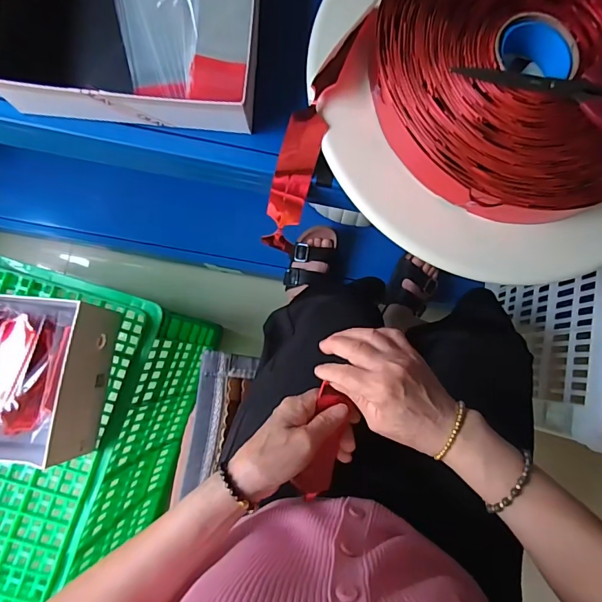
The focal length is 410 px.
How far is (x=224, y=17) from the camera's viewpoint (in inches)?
16.83

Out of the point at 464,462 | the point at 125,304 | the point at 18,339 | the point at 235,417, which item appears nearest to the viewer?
the point at 464,462

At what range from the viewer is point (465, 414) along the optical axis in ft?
1.088

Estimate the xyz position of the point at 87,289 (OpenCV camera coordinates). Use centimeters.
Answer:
(-31.1, -1.5, 66.7)

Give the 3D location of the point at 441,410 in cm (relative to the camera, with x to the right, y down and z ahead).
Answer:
(12.1, 9.3, 32.8)

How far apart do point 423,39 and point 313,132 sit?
130mm

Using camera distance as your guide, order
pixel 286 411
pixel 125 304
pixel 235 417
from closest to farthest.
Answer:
pixel 286 411
pixel 235 417
pixel 125 304

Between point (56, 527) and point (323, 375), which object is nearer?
point (323, 375)

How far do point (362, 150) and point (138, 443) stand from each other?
628 millimetres

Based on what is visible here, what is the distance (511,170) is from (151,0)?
1.272 ft

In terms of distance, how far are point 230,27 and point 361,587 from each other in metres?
0.490

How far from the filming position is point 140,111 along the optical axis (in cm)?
41.1

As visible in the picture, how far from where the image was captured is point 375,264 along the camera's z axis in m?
0.897

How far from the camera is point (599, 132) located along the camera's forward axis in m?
0.348

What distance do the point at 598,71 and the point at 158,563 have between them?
56.1 cm

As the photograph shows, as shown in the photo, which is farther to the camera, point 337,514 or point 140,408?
point 140,408

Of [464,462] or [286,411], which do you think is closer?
[464,462]

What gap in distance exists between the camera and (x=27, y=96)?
40.4 cm

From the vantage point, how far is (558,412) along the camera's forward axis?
1.904 ft

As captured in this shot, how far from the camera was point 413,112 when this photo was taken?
0.359 meters

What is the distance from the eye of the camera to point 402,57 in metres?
0.366

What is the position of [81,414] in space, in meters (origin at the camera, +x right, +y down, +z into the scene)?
(-0.275, 0.148, 0.571)
